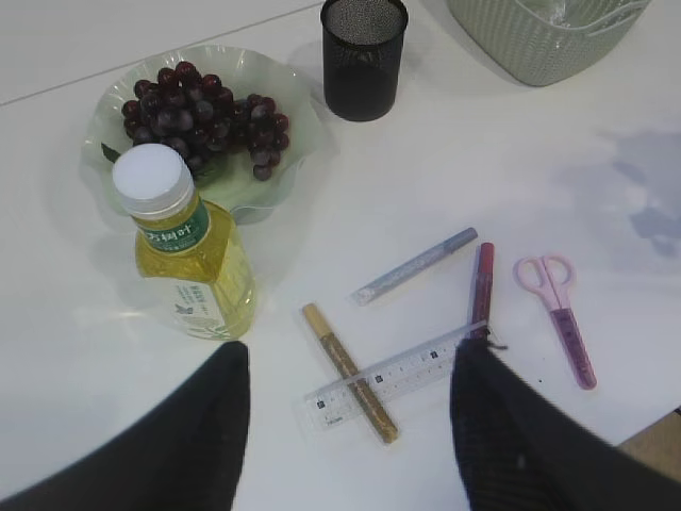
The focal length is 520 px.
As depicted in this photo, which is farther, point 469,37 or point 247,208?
point 469,37

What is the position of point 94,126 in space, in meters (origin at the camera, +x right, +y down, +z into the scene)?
(-0.228, -0.102, 0.487)

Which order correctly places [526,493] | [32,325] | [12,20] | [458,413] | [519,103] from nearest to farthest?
1. [526,493]
2. [458,413]
3. [32,325]
4. [519,103]
5. [12,20]

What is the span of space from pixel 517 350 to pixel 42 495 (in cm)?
42.9

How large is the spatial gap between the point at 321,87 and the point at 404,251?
222 millimetres

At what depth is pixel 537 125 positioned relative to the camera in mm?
563

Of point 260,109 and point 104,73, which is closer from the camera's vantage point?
point 260,109

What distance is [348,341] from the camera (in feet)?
1.472

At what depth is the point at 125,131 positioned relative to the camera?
498 mm

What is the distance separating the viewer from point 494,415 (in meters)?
0.091

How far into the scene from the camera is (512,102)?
1.897ft

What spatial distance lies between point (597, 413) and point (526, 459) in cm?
40.2

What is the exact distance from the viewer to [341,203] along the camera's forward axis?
0.516 metres

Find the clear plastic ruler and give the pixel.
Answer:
(399,373)

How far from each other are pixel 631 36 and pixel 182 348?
0.609m

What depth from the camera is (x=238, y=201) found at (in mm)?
513

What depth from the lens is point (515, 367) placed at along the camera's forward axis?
438mm

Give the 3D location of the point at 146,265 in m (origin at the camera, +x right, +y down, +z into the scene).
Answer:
(-0.126, 0.018, 0.338)
